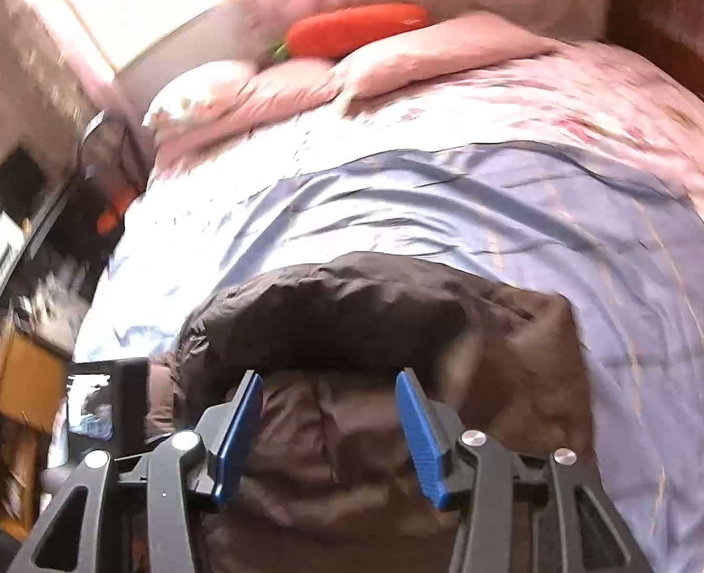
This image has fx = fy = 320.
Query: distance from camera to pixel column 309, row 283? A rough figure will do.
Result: 22 cm
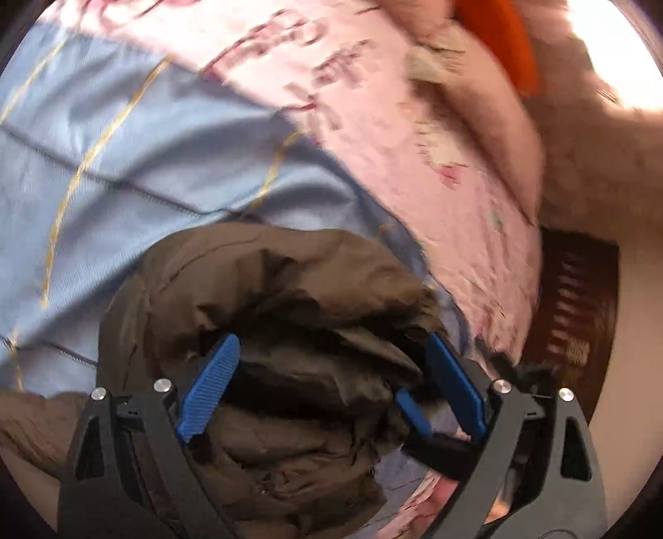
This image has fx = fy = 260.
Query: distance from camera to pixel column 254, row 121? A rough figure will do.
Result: 19 cm
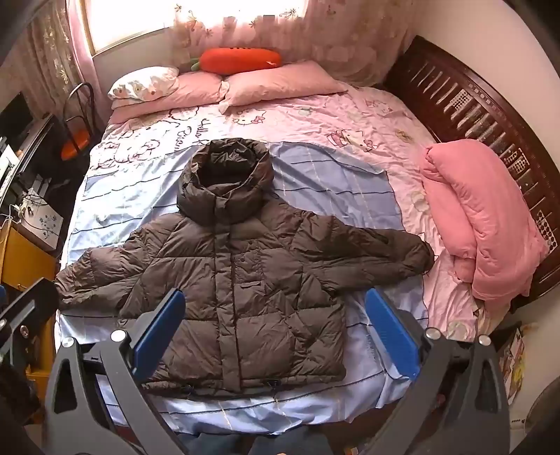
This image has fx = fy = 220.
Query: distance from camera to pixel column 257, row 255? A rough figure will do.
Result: 60 cm
